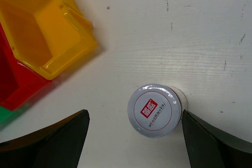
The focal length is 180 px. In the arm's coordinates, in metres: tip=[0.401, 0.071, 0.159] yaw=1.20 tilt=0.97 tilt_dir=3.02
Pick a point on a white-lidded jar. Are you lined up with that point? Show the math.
White-lidded jar: at (155, 111)
Where the gripper would land if it went straight down: (151, 110)
Offset right in the picture: about 0.004 m
Offset up in the picture: about 0.000 m
Picture right, in the arm's axes = (cos(yaw), sin(yaw)) = (cos(1.20), sin(1.20)) = (0.362, 0.932)
Picture up, in the arm's axes = (-sin(yaw), cos(yaw)) = (-0.932, 0.362)
Move = offset right * picture right + offset up * picture up = 0.004 * (0.362, 0.932) + 0.000 * (-0.932, 0.362) = (0.001, 0.004) m
New position = tip + move = (0.401, 0.071) + (0.001, 0.004) = (0.402, 0.075) m
Distance to move = sqrt(0.001^2 + 0.004^2) = 0.004 m
Lined up (within 0.02 m)? 0.004 < 0.02, so yes
